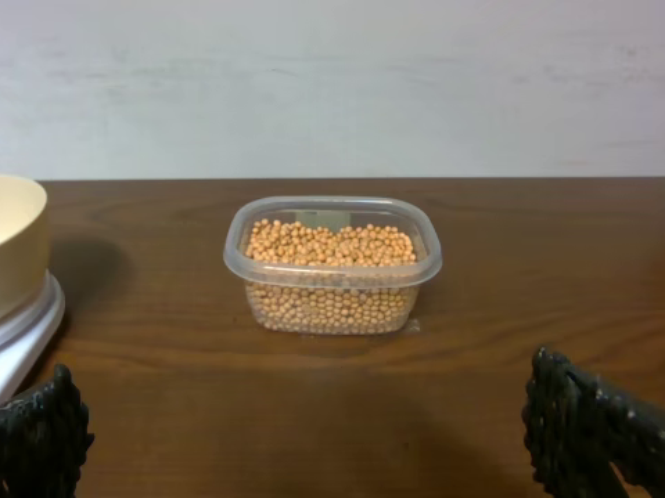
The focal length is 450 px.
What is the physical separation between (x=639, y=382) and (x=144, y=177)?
576 millimetres

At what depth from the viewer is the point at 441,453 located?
0.899 feet

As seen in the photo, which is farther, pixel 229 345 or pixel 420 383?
pixel 229 345

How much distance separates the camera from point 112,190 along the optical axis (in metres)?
0.575

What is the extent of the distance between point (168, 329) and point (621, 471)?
334 mm

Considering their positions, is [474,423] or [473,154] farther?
[473,154]

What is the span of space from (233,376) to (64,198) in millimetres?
392

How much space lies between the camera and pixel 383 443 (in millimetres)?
277

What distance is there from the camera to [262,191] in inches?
22.93

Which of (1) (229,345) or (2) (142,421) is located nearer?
(2) (142,421)

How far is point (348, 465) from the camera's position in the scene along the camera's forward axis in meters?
0.263

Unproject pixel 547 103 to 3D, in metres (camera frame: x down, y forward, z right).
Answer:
(-0.188, 0.599, 0.275)

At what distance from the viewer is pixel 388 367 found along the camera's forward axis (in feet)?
1.084

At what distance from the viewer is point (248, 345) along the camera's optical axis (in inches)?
13.47

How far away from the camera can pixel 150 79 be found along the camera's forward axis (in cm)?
53.4

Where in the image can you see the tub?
(331, 269)

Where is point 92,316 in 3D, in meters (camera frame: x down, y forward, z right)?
(0.057, 0.361, -0.202)

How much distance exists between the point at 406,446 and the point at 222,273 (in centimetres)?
23.0
